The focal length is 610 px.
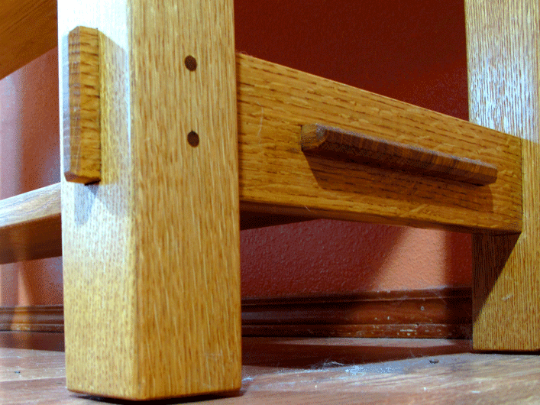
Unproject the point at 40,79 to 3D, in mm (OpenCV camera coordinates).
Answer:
(-901, -484, 2372)

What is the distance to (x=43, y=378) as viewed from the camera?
63 cm

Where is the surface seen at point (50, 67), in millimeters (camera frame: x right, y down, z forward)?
(-855, -524, 2351)

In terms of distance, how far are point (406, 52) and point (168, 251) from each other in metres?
0.95

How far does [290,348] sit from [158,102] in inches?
25.6

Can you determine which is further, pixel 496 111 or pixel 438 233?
pixel 438 233

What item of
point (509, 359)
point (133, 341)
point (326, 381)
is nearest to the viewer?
point (133, 341)

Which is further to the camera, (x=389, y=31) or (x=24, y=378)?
(x=389, y=31)

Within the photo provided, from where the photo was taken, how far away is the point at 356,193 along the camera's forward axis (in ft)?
2.04

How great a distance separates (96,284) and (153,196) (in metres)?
0.08

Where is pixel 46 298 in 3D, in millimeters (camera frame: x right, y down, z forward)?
(-817, 350, 2206)

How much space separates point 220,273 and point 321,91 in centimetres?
23

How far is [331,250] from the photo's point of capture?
4.55ft

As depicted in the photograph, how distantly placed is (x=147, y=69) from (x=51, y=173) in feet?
6.23

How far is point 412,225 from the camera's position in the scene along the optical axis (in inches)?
29.2

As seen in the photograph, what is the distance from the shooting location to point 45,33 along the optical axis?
0.87m

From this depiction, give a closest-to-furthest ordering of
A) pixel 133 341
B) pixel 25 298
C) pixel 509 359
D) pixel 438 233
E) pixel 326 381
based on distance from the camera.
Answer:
pixel 133 341, pixel 326 381, pixel 509 359, pixel 438 233, pixel 25 298

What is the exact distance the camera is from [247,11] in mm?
1588

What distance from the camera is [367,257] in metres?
1.31

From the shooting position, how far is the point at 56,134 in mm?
2201

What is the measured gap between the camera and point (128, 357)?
0.43 m

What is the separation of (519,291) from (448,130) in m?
0.25

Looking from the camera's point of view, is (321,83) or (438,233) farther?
(438,233)
